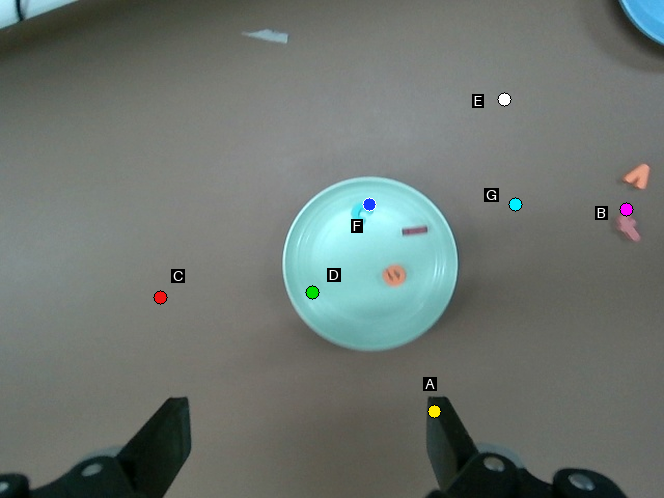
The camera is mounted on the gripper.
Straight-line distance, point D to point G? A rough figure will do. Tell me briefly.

Looks like 0.25 m.

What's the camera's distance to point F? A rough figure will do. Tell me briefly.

Maybe 0.46 m.

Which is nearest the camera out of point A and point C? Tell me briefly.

That's point A.

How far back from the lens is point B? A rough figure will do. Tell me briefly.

It's about 0.44 m away.

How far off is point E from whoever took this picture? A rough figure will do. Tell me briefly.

0.44 m or so.

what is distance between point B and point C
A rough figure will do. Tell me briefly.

I get 0.56 m.

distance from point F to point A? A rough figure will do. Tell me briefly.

Best guess: 0.34 m.

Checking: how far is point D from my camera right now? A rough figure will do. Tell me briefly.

I'd say 0.48 m.

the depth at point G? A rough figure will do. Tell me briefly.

0.45 m from the camera.

